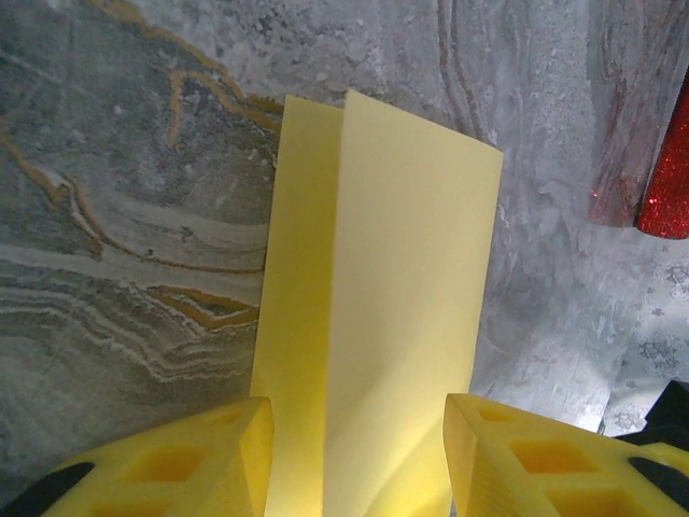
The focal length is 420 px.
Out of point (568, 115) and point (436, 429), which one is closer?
point (436, 429)

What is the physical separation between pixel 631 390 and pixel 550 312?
499mm

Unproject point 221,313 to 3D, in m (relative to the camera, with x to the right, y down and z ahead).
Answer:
(-0.026, 0.011, 0.084)

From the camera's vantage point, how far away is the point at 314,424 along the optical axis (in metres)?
0.10

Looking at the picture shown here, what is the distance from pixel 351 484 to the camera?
11.6 centimetres

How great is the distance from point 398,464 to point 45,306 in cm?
11.2

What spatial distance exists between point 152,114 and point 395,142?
0.06 meters

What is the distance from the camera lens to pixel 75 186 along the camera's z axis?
6.0 centimetres

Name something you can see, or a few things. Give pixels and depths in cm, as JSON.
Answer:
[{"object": "paper", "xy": [377, 269], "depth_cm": 10.5}]

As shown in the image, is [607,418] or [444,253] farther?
[607,418]

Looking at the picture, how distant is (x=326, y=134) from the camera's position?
8.8cm

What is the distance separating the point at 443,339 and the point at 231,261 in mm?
85

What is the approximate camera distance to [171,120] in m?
0.07

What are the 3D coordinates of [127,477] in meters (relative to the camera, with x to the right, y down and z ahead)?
(-0.033, 0.032, 0.062)

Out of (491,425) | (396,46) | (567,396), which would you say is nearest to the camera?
(491,425)

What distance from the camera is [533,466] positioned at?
7.1cm

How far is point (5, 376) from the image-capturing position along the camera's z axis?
2.38 inches

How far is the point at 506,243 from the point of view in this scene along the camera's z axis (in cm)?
17.6
